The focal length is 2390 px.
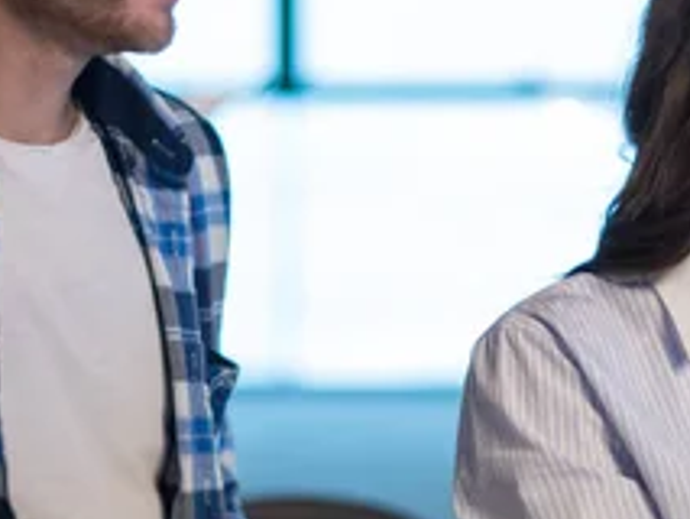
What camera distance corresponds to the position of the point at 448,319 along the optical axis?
1063cm

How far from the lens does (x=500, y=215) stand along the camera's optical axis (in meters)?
10.5

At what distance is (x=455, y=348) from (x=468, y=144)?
915mm

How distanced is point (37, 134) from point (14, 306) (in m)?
0.14

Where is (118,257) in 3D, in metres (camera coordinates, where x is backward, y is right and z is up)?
(-1.63, -0.15, 0.00)

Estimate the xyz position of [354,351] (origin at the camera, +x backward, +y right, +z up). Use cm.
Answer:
(-1066, 4, -41)

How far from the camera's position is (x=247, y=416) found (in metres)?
10.0

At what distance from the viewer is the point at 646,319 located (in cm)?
175

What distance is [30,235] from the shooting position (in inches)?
62.8

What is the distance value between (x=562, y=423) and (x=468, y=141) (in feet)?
29.7

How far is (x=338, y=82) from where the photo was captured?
10890mm

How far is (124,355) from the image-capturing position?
161cm

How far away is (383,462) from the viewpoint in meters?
8.72

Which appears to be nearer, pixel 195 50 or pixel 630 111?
pixel 630 111

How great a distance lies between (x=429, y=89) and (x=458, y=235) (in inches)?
28.0

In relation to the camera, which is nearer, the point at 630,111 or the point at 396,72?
the point at 630,111

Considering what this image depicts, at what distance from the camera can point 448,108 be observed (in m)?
10.7

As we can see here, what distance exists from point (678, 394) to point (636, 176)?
20 cm

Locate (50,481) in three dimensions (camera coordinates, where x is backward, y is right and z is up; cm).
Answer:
(-155, -19, -14)

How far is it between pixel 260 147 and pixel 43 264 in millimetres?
9067
